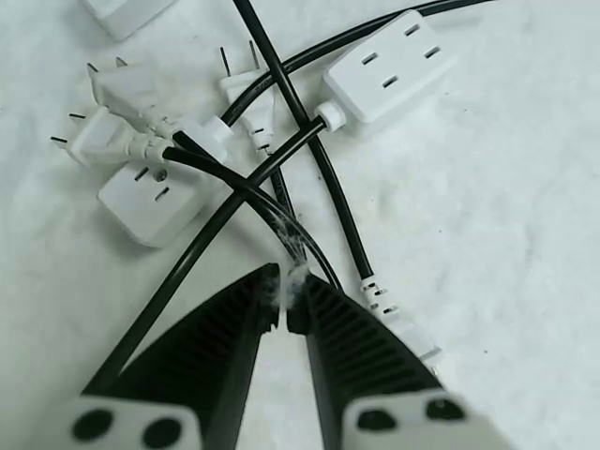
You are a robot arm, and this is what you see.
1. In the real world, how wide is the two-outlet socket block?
3 centimeters
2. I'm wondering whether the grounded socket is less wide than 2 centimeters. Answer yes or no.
No.
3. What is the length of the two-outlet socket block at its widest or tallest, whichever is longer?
It comes to about 5 centimeters.
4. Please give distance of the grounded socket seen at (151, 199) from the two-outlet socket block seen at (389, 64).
Around 10 centimeters, point to point.
